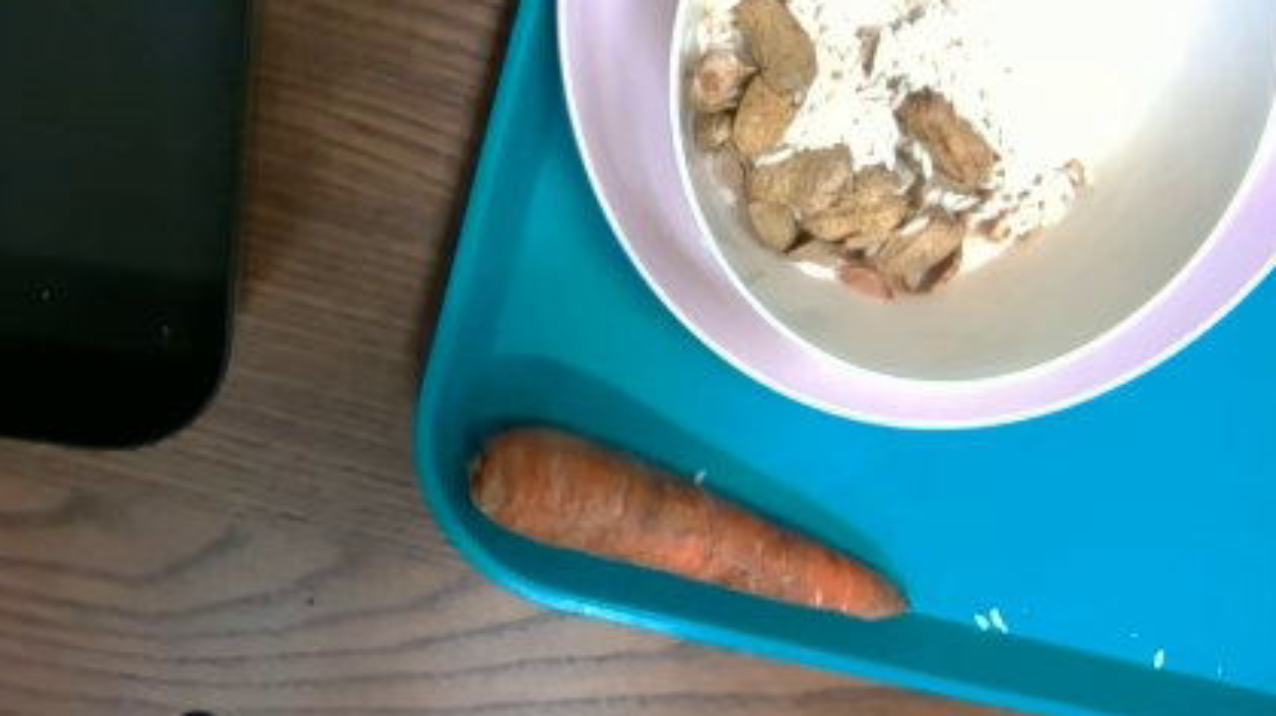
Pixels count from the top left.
The horizontal direction the bowl at (1265, 28) must move in the image to reach the carrot at (577, 495) is left.
Horizontally in the image, the carrot at (577, 495) is, relative to the teal tray at (1265, 546), to the left.
The vertical direction in the picture that takes the carrot at (577, 495) to the bowl at (1265, 28) is up.
toward the teal tray at (1265, 546), the camera-relative depth direction for the bowl at (1265, 28): farther
